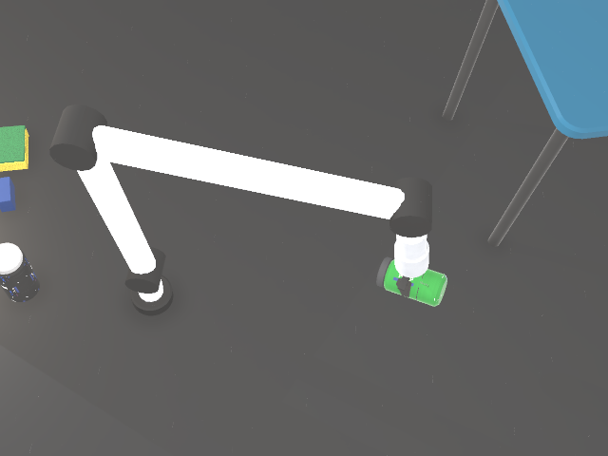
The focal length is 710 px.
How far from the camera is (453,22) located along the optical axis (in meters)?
2.055

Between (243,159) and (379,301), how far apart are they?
62.5 cm

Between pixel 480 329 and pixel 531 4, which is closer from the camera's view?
pixel 531 4

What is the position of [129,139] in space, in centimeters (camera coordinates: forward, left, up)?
(106.1, 25.9, 13.2)

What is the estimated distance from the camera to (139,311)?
1.526m

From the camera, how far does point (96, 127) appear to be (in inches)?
41.65

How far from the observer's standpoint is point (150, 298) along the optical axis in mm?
1498

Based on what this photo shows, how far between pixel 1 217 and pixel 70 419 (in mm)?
511

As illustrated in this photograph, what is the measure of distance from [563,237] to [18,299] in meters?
1.253

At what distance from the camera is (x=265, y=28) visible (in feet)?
6.513

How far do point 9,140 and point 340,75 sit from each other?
85.2 cm

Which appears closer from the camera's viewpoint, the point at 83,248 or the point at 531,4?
the point at 531,4

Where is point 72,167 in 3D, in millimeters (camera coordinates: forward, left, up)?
(1076, 349, 91)

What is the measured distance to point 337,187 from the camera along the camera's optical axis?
1108 mm

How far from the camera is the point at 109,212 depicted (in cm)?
120.3

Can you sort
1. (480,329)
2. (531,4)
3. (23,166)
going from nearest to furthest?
(531,4)
(480,329)
(23,166)

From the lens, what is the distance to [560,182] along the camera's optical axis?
1.795 m
